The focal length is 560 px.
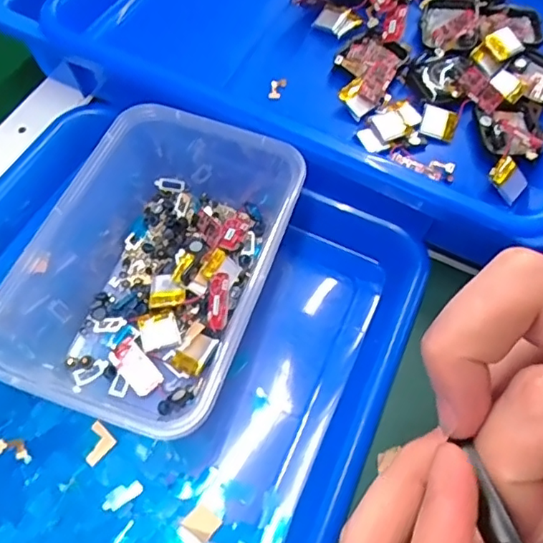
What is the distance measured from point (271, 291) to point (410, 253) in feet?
0.281

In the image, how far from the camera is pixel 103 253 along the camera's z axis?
338mm

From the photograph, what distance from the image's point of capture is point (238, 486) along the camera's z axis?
0.286 meters

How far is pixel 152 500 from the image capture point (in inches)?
11.05

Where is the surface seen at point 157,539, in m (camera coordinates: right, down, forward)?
(-0.052, 0.122, 0.274)

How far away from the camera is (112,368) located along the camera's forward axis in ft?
0.991

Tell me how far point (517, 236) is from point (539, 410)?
17.1cm

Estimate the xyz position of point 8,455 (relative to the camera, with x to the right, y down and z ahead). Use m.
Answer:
(-0.127, 0.088, 0.288)

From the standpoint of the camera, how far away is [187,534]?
27.5 cm

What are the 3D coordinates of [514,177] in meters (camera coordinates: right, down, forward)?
(0.140, -0.054, 0.311)

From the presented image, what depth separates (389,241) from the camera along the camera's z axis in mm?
329

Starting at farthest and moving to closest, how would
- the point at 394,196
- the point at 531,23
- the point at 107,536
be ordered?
the point at 531,23
the point at 394,196
the point at 107,536

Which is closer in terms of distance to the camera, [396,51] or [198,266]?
[198,266]

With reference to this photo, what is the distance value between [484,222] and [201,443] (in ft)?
0.603

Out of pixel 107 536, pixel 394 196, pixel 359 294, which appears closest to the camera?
pixel 107 536

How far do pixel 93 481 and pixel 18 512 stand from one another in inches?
1.34

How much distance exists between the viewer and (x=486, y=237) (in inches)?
11.64

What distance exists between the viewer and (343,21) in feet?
1.168

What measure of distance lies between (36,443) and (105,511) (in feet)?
0.161

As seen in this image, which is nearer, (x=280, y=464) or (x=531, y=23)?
(x=280, y=464)

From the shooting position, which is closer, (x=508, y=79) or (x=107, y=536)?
(x=107, y=536)

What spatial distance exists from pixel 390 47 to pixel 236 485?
0.912 ft

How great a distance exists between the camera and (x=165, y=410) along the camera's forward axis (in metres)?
0.292
